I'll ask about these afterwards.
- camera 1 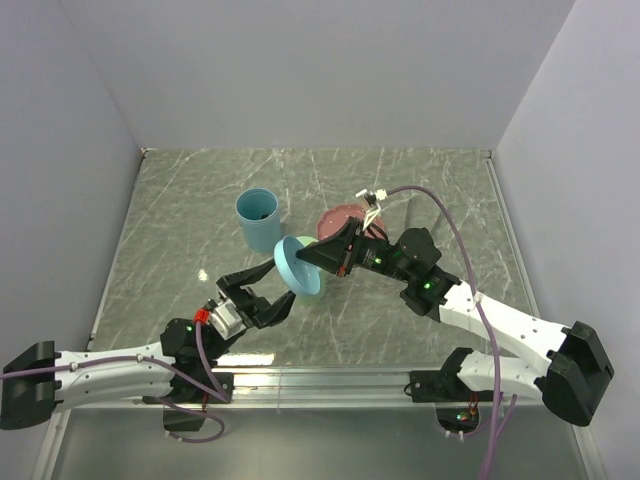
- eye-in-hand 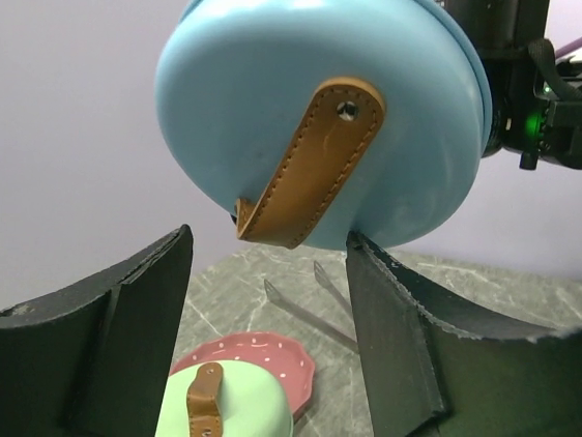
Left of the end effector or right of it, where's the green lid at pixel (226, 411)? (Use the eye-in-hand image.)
left
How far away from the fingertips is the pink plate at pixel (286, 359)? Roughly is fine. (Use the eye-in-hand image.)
about 446 mm
